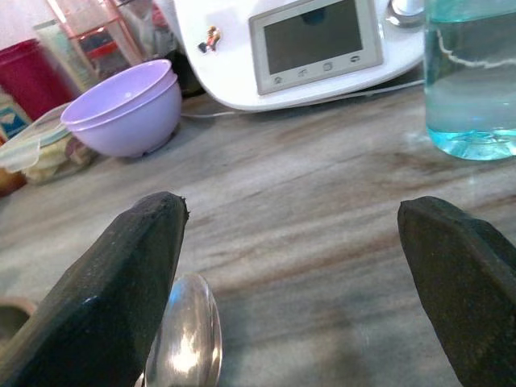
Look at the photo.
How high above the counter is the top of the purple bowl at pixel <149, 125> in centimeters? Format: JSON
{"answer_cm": 5.9}
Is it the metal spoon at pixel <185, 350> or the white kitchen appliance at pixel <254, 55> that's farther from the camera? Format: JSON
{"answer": "white kitchen appliance"}
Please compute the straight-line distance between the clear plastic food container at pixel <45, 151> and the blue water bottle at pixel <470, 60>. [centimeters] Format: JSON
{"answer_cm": 43.4}
